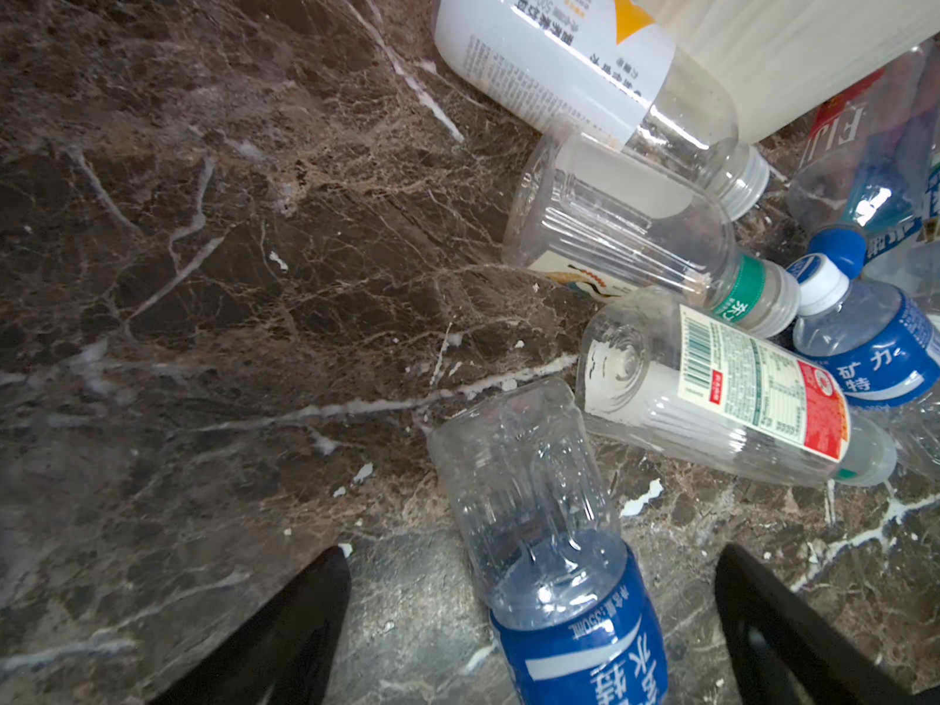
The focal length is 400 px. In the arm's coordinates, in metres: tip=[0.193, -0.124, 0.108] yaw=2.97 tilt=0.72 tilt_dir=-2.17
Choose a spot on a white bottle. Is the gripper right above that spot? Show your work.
White bottle: at (584, 60)
Going straight down, the gripper lands at: (458, 501)
Offset right in the image: about 0.042 m
Offset up in the image: about 0.177 m
Image right, in the arm's axes = (cos(yaw), sin(yaw)) = (cos(2.97), sin(2.97)) = (-0.985, 0.171)
Image up, in the arm's axes = (-sin(yaw), cos(yaw)) = (-0.171, -0.985)
Move = offset right * image right + offset up * image up = 0.042 * (-0.985, 0.171) + 0.177 * (-0.171, -0.985) = (-0.072, -0.167) m
Goal = tip + move = (0.193, -0.124) + (-0.072, -0.167) = (0.121, -0.291) m
Length of the move = sqrt((-0.072)^2 + (-0.167)^2) = 0.182 m
Lined up (within 0.02 m)? 0.182 >= 0.02, so no
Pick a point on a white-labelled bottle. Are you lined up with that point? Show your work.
White-labelled bottle: at (690, 390)
Going straight down, the gripper lands at: (458, 501)
Offset right in the image: about 0.077 m
Offset up in the image: about 0.042 m
Image right, in the arm's axes = (cos(yaw), sin(yaw)) = (cos(2.97), sin(2.97)) = (-0.985, 0.171)
Image up, in the arm's axes = (-sin(yaw), cos(yaw)) = (-0.171, -0.985)
Move = offset right * image right + offset up * image up = 0.077 * (-0.985, 0.171) + 0.042 * (-0.171, -0.985) = (-0.083, -0.028) m
Goal = tip + move = (0.193, -0.124) + (-0.083, -0.028) = (0.110, -0.152) m
Length of the move = sqrt((-0.083)^2 + (-0.028)^2) = 0.088 m
Lined up (within 0.02 m)? 0.088 >= 0.02, so no
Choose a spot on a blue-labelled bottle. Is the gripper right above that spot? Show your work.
Blue-labelled bottle: at (866, 333)
Going straight down, the gripper lands at: (458, 501)
Offset right in the image: about 0.225 m
Offset up in the image: about 0.074 m
Image right, in the arm's axes = (cos(yaw), sin(yaw)) = (cos(2.97), sin(2.97)) = (-0.985, 0.171)
Image up, in the arm's axes = (-sin(yaw), cos(yaw)) = (-0.171, -0.985)
Move = offset right * image right + offset up * image up = 0.225 * (-0.985, 0.171) + 0.074 * (-0.171, -0.985) = (-0.234, -0.034) m
Goal = tip + move = (0.193, -0.124) + (-0.234, -0.034) = (-0.041, -0.158) m
Length of the move = sqrt((-0.234)^2 + (-0.034)^2) = 0.236 m
Lined up (within 0.02 m)? 0.236 >= 0.02, so no
